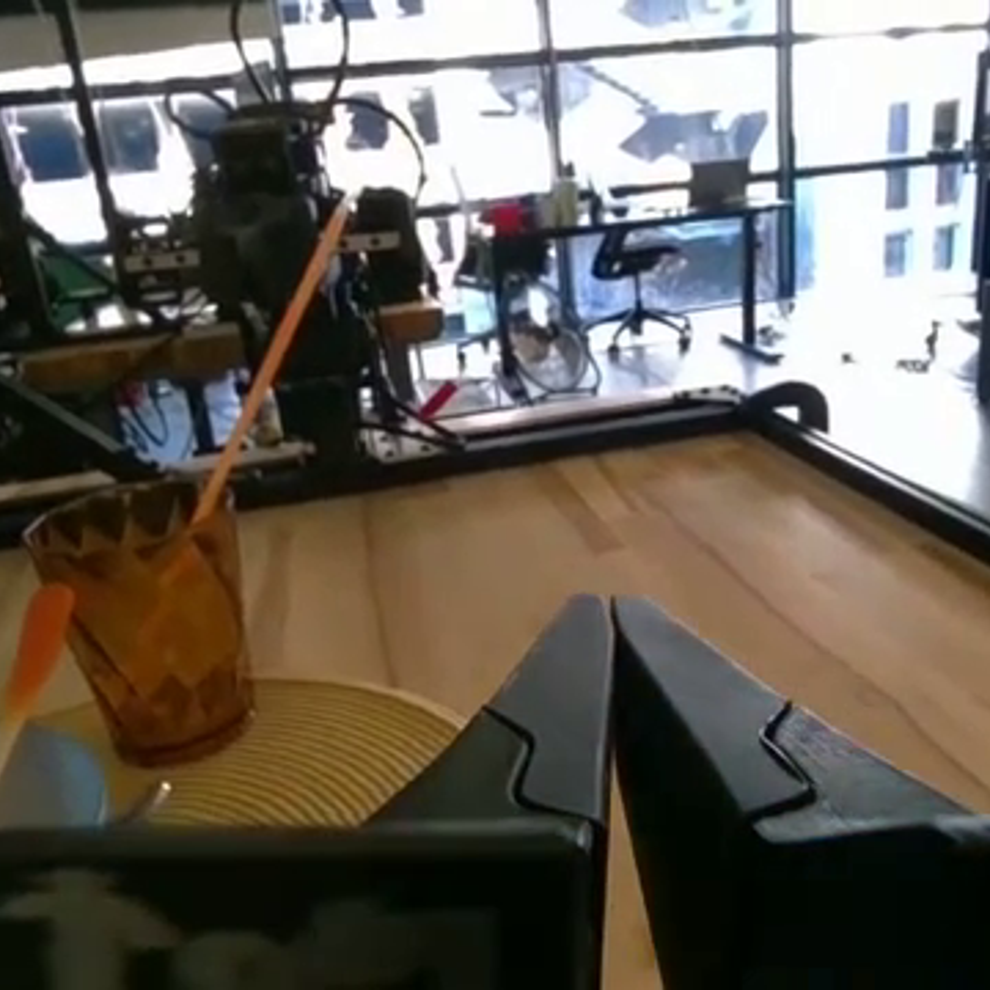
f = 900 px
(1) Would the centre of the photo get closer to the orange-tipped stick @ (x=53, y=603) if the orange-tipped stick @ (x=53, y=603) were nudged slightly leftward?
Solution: No.
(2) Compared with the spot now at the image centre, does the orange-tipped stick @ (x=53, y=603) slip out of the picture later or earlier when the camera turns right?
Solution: Earlier.
